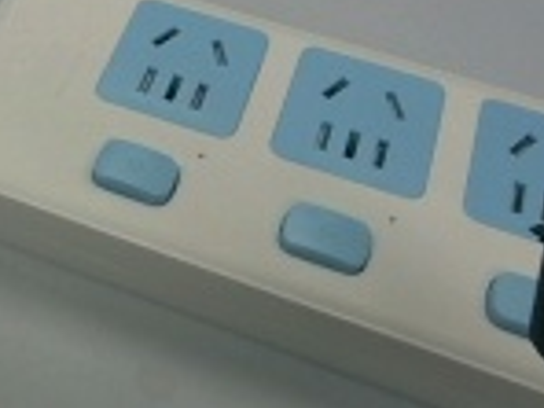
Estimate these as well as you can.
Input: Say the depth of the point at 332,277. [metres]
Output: Around 0.172 m.
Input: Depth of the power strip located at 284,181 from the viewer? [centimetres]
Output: Around 18.0 cm.
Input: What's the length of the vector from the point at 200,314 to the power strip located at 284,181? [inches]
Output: Around 1.4 in.
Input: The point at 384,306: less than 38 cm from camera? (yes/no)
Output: Yes.
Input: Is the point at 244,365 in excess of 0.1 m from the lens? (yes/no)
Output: Yes.
